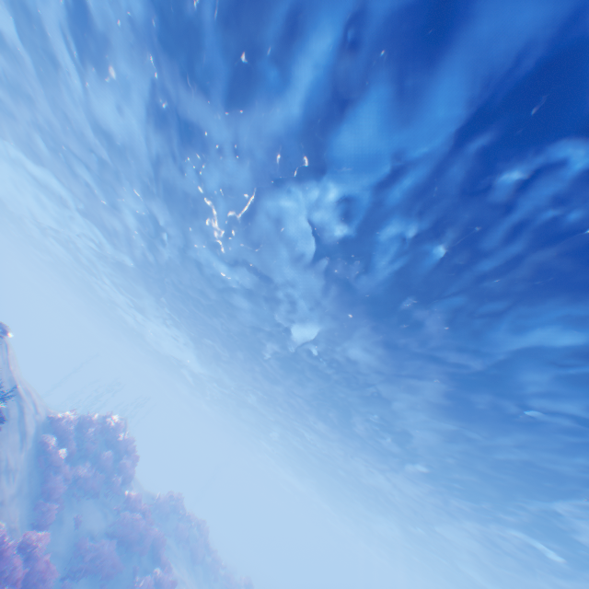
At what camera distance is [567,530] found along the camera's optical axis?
569 inches

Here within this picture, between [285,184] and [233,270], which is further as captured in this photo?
[233,270]

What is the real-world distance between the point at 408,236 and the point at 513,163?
118 inches

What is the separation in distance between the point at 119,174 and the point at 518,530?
30.1 m

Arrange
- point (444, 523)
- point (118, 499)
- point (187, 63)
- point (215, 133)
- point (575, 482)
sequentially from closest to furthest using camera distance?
point (187, 63) < point (215, 133) < point (575, 482) < point (118, 499) < point (444, 523)

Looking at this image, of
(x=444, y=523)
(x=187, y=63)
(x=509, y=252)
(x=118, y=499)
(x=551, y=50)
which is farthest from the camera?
(x=444, y=523)

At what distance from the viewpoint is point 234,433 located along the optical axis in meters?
52.2

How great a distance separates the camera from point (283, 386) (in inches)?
899

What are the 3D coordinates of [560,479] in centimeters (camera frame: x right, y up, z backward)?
(1105, -769, -1221)

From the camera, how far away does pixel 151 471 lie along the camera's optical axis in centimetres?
6050

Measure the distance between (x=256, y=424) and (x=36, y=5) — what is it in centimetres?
3811

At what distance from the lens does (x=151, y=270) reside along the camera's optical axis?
2183 centimetres

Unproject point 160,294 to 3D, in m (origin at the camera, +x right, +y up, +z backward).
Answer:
(-11.10, -0.04, -24.41)

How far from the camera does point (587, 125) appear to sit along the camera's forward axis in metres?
5.34

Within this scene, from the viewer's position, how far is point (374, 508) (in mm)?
32594

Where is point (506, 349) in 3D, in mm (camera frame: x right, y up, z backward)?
(6804, -1756, -9445)

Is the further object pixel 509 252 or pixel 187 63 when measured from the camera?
pixel 187 63

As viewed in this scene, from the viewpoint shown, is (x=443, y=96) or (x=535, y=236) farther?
(x=535, y=236)

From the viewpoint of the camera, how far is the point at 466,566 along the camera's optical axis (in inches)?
1101

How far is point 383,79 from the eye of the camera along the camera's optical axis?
655 centimetres

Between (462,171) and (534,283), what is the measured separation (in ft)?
11.7

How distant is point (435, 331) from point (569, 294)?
12.9 ft

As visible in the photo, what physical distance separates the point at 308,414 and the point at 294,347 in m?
9.31
